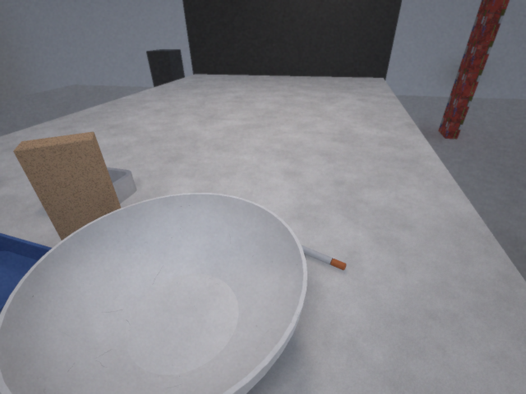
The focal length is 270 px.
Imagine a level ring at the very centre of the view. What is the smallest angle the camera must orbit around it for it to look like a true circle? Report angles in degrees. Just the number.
58
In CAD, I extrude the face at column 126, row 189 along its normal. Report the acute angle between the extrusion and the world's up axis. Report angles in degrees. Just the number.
90
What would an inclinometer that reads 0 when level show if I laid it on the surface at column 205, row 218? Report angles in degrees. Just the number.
59
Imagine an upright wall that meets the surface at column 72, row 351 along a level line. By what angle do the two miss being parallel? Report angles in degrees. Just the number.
46
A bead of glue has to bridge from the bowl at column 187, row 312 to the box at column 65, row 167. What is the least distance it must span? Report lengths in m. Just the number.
0.024
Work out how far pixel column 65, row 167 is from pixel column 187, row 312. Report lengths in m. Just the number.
0.162
